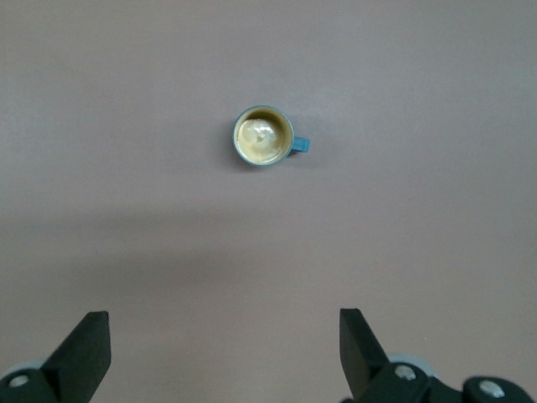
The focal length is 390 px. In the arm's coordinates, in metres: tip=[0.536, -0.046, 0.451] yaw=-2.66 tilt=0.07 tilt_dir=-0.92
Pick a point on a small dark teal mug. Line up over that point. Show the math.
Small dark teal mug: at (263, 137)
Going straight down, the gripper lands at: (245, 199)
Error right in the image ≈ 0.031 m
Error up in the image ≈ 0.096 m
Image right, in the arm's axes = (cos(yaw), sin(yaw)) = (cos(-2.66), sin(-2.66)) = (-0.886, -0.463)
Image up, in the arm's axes = (-sin(yaw), cos(yaw)) = (0.463, -0.886)
Move = error right × image right + error up × image up = 0.031 × (-0.886, -0.463) + 0.096 × (0.463, -0.886) = (0.017, -0.099) m
Target = tip + move = (0.536, -0.046) + (0.017, -0.099) = (0.553, -0.145) m
Distance to move = √(0.017² + (-0.099)²) = 0.100 m
Lined up before the move (within 0.02 m)? 0.100 ≥ 0.02, so no
